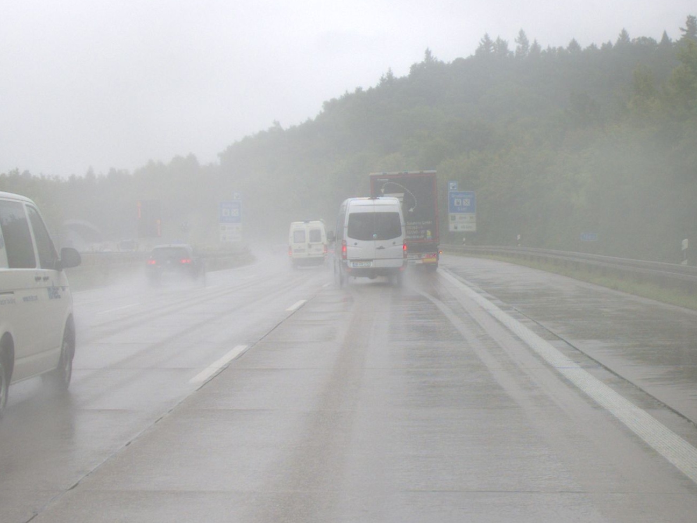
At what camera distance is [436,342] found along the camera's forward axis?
232 ft

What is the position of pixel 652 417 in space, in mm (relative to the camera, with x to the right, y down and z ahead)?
(2474, 1259, 14957)

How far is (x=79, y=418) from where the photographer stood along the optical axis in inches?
514

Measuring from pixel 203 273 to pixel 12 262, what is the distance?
155ft

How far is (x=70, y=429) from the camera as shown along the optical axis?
518 inches

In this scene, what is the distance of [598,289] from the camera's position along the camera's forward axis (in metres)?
63.3

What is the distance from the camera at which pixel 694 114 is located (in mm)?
66137

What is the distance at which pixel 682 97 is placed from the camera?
222 ft

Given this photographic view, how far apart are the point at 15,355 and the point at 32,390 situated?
175cm

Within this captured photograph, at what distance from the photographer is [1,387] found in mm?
14211

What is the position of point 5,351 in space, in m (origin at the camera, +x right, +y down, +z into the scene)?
(-2.42, 0.63, 13.04)

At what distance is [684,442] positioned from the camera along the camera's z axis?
13.2 m

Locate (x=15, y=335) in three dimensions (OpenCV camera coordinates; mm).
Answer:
(-2616, 578, 14543)

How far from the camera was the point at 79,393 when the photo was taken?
13.1 meters

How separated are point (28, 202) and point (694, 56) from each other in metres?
52.4

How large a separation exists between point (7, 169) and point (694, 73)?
56592 mm
